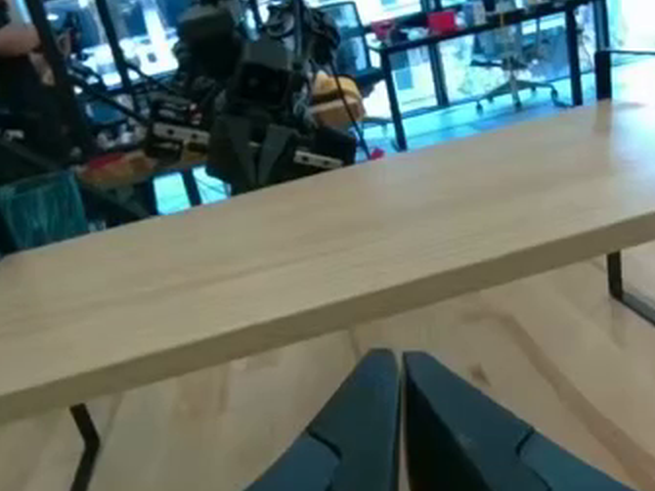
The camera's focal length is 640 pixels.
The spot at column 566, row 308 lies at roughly 18 inches from the camera.
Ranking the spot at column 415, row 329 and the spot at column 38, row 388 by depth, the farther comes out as the spot at column 415, row 329.
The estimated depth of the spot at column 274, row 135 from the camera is 22 inches.
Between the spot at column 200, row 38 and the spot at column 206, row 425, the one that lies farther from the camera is the spot at column 200, row 38.
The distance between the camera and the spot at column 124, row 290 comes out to 11 inches.
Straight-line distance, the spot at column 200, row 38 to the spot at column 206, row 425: 13 inches.
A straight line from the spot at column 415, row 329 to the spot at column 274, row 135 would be 8 inches long.
